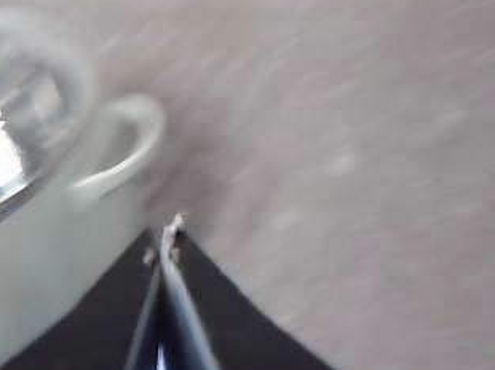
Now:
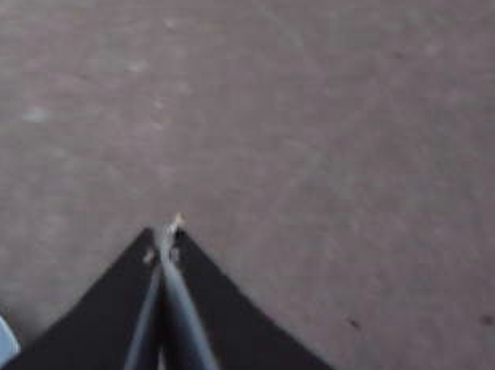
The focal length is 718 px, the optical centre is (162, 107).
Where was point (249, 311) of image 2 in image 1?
on the gripper
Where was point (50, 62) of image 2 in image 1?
[359, 92]
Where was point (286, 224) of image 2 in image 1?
out of view
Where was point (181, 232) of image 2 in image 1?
on the gripper
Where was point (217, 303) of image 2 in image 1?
on the gripper
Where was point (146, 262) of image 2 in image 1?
on the gripper
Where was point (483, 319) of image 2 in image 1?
out of view
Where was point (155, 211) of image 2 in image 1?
[466, 325]
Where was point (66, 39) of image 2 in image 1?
[376, 60]
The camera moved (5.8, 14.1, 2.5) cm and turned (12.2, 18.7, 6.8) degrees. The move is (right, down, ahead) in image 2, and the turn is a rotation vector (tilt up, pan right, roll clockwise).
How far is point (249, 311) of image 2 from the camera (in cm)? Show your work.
In image 1: it moves with the camera, so can't triangulate
Estimated depth ~ 9.8 cm
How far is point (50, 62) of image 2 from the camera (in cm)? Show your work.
In image 1: (359, 92)
Lens distortion: small
Corrected for the turn = (359, 92) rotated by (-12.2, -18.7, -6.8) degrees = (127, 236)
Parallax in y = 236 - 62 = 174 px
Pixels from centre = 236 - 107 = 129 px
Depth = (focal length * move down - pixels from centre * move ahead) / parallax = (718 * 14.1 - 129 * 2.5) / 174 = (10123.8 - 322.5) / 174 = 9801.3 / 174 = 56.3 cm
